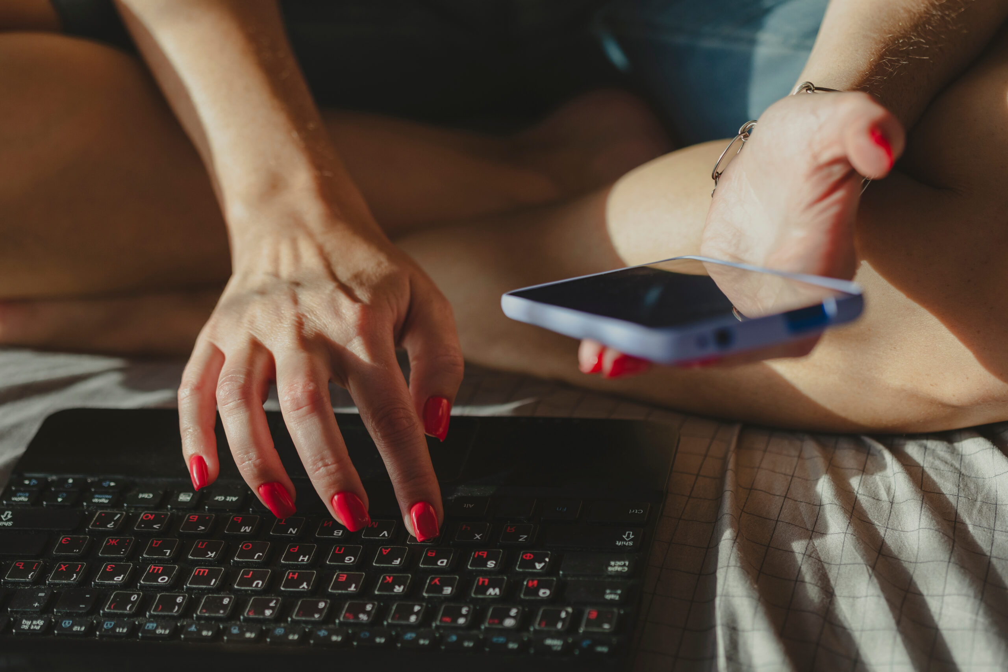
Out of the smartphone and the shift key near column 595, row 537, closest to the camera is the smartphone.
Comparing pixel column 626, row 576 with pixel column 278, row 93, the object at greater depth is pixel column 278, row 93.
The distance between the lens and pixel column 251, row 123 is 0.524 metres.
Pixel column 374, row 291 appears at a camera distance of 0.445 metres.
